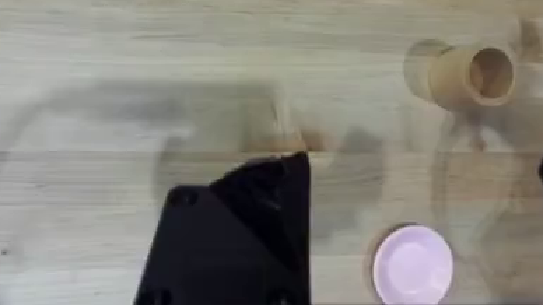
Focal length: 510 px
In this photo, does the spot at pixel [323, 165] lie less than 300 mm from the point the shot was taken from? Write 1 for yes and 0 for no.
0
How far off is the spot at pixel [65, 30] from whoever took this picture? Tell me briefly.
The camera is 408 mm from the spot at pixel [65, 30].
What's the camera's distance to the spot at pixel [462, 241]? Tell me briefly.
About 482 mm from the camera.
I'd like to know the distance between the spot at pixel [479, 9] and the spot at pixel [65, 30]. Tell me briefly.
Around 375 mm.
